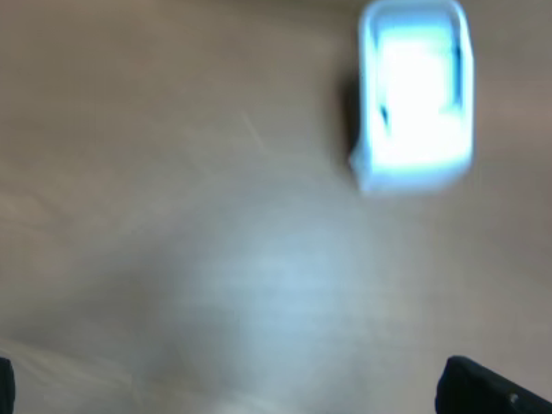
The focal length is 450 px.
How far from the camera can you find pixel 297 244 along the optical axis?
406 mm

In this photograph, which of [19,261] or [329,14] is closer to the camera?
[19,261]

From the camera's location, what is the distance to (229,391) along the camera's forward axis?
1.212 ft

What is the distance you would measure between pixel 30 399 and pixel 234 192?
0.810 ft

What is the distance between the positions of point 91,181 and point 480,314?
0.37 metres

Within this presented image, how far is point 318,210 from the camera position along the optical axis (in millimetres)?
417

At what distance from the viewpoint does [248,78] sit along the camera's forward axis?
434mm

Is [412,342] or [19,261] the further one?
[412,342]

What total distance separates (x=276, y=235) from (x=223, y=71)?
166 millimetres

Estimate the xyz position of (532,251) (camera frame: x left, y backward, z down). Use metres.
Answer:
(-0.235, -0.442, 0.042)

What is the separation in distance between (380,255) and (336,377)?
11.5 centimetres

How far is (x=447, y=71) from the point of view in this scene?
1.238 ft

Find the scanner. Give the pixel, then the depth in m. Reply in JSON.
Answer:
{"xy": [414, 93], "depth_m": 0.375}

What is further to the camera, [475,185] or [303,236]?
[475,185]

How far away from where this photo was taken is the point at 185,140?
1.346 feet

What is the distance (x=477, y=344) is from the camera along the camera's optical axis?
414 millimetres

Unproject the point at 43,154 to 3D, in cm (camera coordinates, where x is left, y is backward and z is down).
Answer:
(21.3, -38.5, -4.9)

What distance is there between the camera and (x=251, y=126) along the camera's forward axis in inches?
16.68
